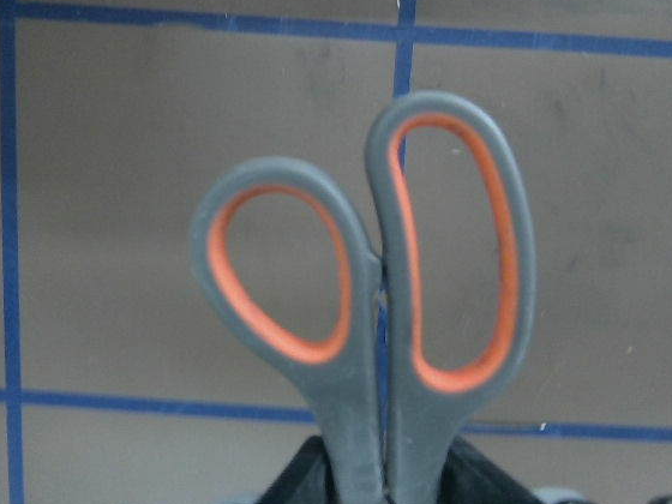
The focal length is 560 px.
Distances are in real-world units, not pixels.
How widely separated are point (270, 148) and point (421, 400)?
234mm

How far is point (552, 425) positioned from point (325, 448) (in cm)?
26.8

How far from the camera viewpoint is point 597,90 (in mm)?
337

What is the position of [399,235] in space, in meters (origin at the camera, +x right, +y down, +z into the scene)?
(0.016, -0.004, 0.140)

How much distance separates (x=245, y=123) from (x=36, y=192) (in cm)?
13.8

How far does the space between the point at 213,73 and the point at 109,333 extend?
6.93 inches

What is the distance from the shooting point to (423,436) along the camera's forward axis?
14.5 cm

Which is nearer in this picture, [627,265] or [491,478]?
[491,478]

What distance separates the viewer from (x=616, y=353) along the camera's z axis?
1.161ft

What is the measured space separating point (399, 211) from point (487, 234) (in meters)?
0.220

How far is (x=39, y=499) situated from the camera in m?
0.373

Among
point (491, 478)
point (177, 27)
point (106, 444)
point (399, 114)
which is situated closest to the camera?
point (491, 478)

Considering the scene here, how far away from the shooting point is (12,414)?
0.368m

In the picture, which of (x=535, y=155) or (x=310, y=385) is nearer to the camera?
(x=310, y=385)

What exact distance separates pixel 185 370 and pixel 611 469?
0.942 ft

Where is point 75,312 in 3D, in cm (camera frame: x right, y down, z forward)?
(-16.7, 3.9, 35.8)

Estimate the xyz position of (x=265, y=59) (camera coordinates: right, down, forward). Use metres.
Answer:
(-0.042, -0.116, 0.338)

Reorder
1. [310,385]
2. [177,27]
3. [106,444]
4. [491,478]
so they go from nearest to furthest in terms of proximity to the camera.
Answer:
1. [491,478]
2. [310,385]
3. [177,27]
4. [106,444]

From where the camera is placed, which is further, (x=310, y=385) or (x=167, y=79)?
(x=167, y=79)

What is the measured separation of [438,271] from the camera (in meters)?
0.351

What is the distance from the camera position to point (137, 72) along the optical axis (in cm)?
34.1

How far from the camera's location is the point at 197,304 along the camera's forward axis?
1.167 feet

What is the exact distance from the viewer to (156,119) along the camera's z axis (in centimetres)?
34.3
